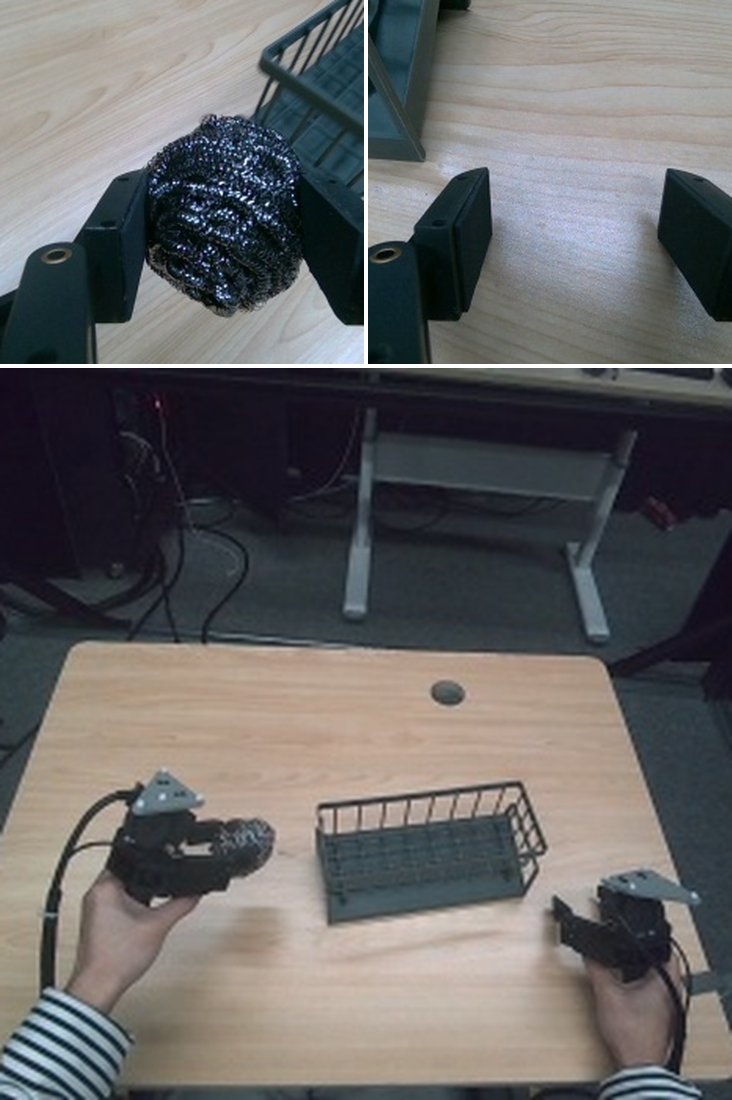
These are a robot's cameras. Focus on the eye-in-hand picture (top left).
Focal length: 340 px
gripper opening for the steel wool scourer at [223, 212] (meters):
0.041
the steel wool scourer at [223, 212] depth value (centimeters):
8.8
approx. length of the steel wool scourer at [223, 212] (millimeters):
61
